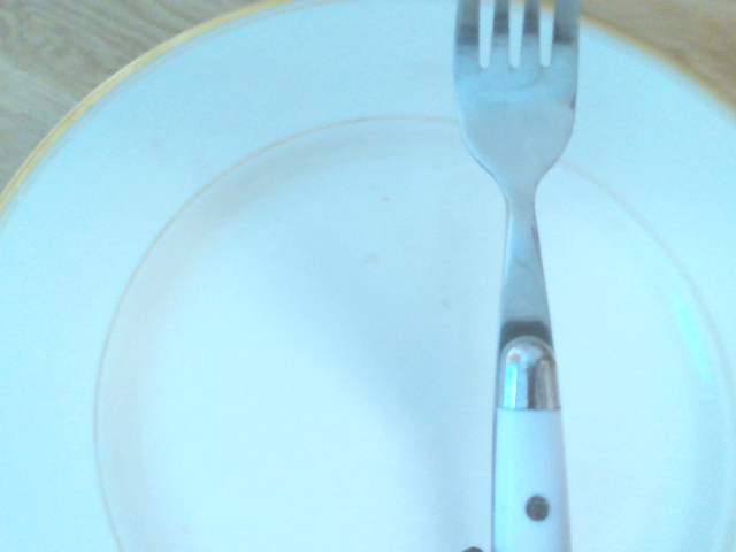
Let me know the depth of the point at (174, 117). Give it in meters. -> 0.222
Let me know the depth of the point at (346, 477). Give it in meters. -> 0.207
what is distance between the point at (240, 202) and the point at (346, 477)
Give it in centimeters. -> 9.3
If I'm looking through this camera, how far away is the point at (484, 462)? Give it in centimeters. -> 20.7
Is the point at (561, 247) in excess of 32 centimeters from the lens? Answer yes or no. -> No
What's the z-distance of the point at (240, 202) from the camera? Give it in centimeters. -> 22.9
